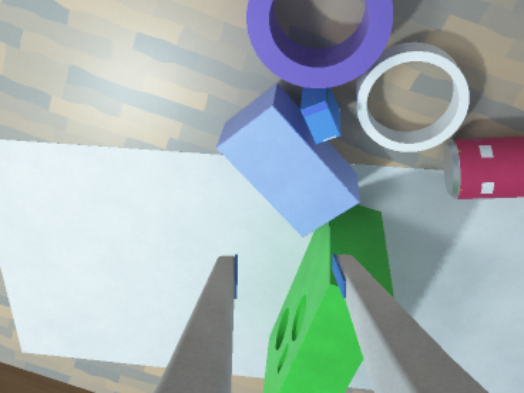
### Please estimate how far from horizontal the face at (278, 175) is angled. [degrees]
0 degrees

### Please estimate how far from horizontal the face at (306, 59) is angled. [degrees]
89 degrees

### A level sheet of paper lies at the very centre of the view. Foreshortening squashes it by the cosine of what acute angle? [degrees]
33 degrees

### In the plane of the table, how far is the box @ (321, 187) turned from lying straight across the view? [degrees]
49 degrees

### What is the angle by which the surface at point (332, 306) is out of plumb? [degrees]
90 degrees

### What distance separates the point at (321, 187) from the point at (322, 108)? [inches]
3.0 inches

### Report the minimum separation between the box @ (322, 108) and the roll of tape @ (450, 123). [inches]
0.6 inches

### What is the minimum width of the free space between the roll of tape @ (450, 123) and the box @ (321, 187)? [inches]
1.5 inches

